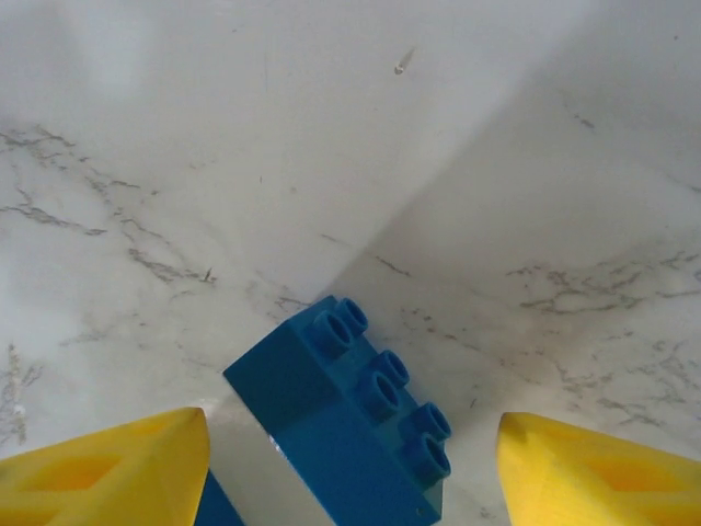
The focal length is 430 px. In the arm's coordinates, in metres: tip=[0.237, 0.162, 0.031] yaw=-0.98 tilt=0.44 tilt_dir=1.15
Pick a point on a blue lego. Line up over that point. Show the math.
Blue lego: at (351, 433)
Spot straight below the gripper: (353, 433)
Gap right in the picture ≈ 0.003 m
Gap up in the picture ≈ 0.006 m
Picture right, in the arm's axes = (cos(yaw), sin(yaw)) = (cos(-0.98), sin(-0.98)) = (0.557, -0.830)
Picture up, in the arm's axes = (-sin(yaw), cos(yaw)) = (0.830, 0.557)
Move = gap right × picture right + gap up × picture up = 0.003 × (0.557, -0.830) + 0.006 × (0.830, 0.557) = (0.007, 0.001) m
Target = tip + move = (0.237, 0.162) + (0.007, 0.001) = (0.244, 0.163) m
Length of the move = √(0.007² + 0.001²) = 0.007 m
Lined up already (within 0.02 m)? 0.007 < 0.02, so yes
